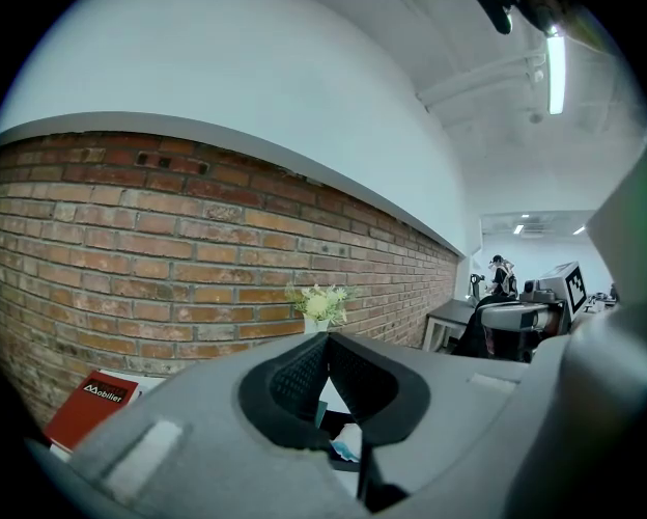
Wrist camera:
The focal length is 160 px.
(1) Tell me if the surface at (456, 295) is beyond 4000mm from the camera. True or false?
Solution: False
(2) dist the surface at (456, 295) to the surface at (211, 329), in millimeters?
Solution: 2959
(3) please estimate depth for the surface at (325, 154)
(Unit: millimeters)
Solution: 411
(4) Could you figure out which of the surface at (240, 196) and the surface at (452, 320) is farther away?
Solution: surface at (452, 320)
